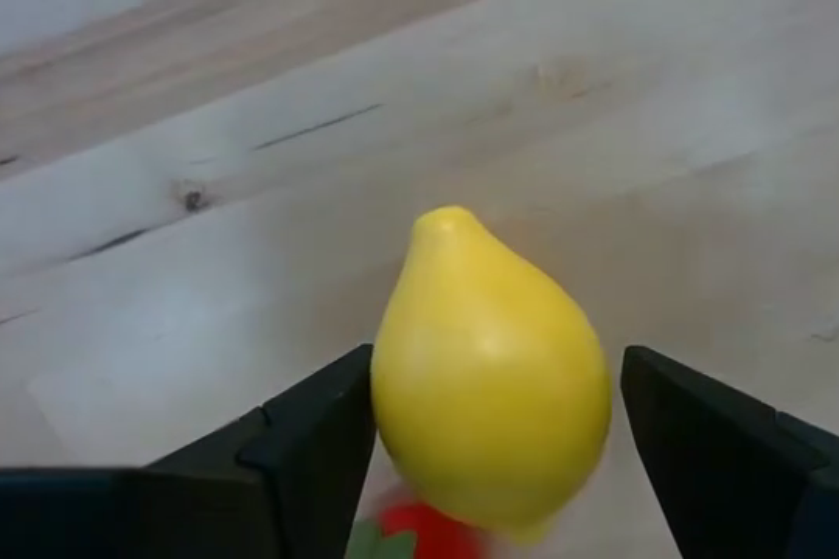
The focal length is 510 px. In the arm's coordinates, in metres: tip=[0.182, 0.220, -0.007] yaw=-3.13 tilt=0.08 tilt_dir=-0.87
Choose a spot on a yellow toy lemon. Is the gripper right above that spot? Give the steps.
Yellow toy lemon: at (491, 390)
Where the gripper would land: (513, 371)
Gap right in the image ≈ -0.005 m
Gap up in the image ≈ 0.009 m (measured in the arm's xy plane; from this camera angle, the point appears below the landing spot)
Image right, in the arm's axes = (cos(yaw), sin(yaw)) = (cos(-3.13), sin(-3.13)) = (-1.000, -0.012)
Image up, in the arm's axes = (-sin(yaw), cos(yaw)) = (0.012, -1.000)
Move = gap right × image right + gap up × image up = -0.005 × (-1.000, -0.012) + 0.009 × (0.012, -1.000) = (0.005, -0.009) m
Goal = tip + move = (0.182, 0.220) + (0.005, -0.009) = (0.187, 0.211) m
Length of the move = √(0.005² + (-0.009)²) = 0.010 m
Lined up (within 0.02 m)? 0.010 < 0.02, so yes
